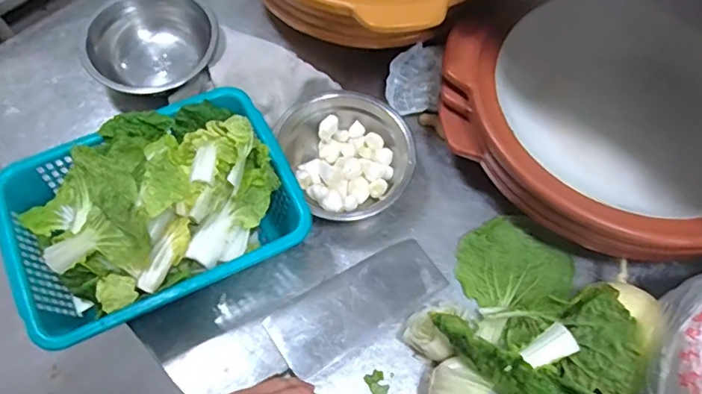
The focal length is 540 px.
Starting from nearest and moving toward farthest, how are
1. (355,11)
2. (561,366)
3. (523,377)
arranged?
(523,377) < (561,366) < (355,11)

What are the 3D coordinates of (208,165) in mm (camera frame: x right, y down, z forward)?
(-143, -32, 541)

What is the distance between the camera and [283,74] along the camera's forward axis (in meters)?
0.714

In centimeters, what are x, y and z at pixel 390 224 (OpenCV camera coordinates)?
(5.0, 3.5, 67.0)

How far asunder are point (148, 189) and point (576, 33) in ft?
1.831

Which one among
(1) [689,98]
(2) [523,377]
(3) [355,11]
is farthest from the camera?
(1) [689,98]

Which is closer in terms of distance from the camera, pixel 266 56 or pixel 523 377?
pixel 523 377

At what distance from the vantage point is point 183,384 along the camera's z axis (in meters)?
0.572

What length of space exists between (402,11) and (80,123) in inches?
18.28

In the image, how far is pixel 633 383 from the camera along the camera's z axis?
49.1 cm

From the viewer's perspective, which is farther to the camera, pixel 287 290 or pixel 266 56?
pixel 266 56

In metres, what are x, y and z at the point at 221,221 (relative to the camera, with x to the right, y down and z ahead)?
(-0.139, 0.027, 0.576)

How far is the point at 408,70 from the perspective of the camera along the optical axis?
734mm

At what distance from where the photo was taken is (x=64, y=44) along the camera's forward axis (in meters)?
0.745

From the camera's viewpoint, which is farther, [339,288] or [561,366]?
[339,288]

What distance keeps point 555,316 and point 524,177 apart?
0.514 ft

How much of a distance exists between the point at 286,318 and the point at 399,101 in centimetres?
31.4

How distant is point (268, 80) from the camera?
715 mm

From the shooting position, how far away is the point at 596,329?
52.5 centimetres

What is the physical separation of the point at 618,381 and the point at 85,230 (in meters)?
0.527

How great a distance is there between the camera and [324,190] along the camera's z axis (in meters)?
0.657

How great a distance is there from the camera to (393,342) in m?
0.604

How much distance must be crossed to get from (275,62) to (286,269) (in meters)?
0.284
